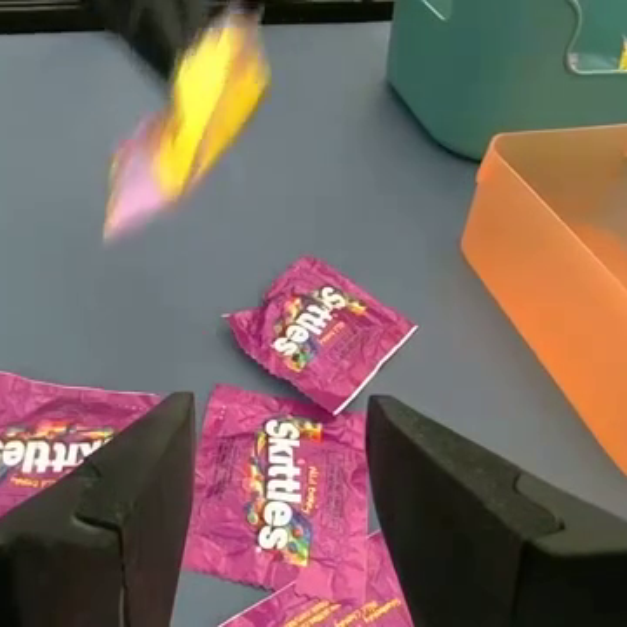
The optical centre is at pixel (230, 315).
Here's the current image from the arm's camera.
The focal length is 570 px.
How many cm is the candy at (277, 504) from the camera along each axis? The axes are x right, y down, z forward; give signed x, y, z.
[1.7, 7.4, 22.1]
